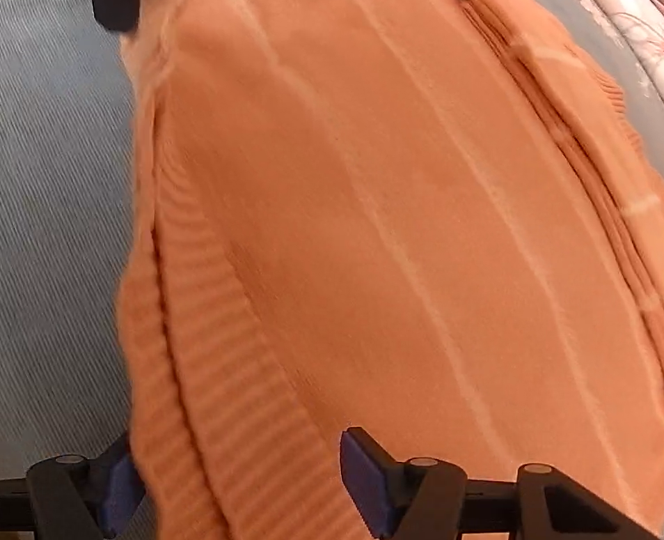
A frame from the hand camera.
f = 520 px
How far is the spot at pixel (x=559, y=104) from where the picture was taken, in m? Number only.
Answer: 0.347
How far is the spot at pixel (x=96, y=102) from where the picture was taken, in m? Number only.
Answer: 0.189
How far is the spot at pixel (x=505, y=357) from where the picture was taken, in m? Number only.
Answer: 0.245
